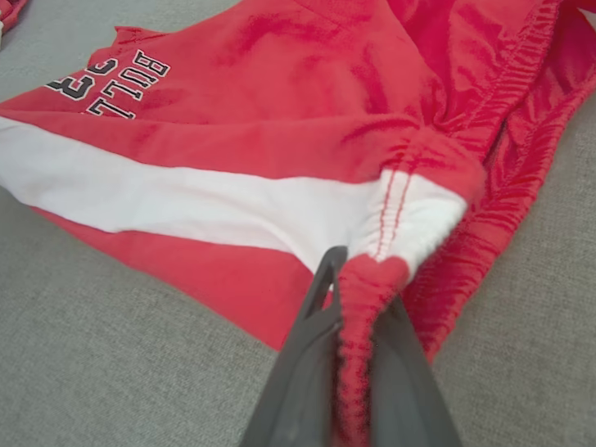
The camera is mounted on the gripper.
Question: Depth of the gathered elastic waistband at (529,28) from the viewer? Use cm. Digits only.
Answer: 13.8

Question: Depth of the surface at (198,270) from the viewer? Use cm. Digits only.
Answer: 14.8

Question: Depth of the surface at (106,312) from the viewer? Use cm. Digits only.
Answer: 17.9

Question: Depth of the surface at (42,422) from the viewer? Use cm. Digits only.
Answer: 17.0

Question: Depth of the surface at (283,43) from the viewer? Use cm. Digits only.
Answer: 20.7

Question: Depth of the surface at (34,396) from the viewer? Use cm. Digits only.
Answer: 17.7

